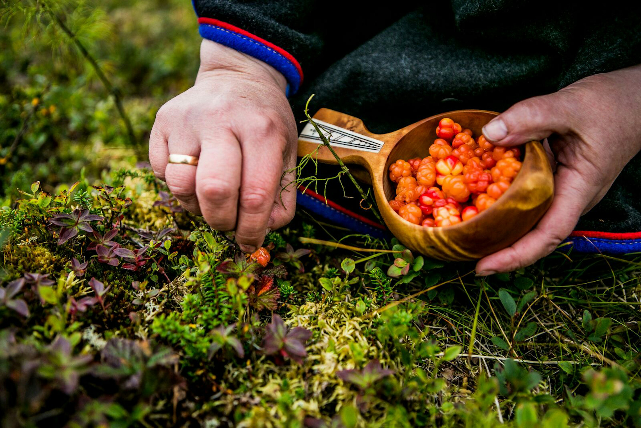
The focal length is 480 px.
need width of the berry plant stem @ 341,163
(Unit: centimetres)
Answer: 0.3 centimeters
